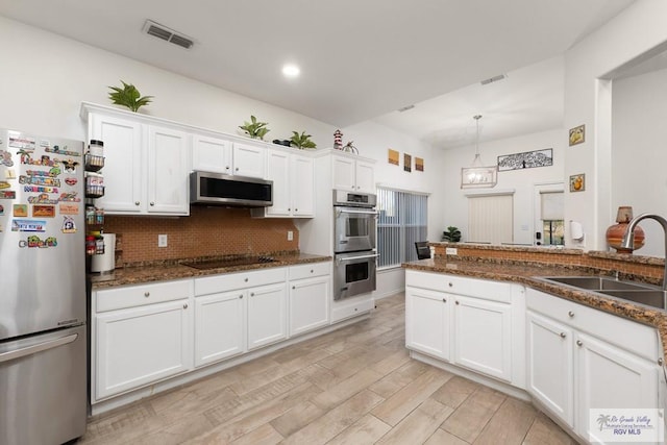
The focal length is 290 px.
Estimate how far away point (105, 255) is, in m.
2.22
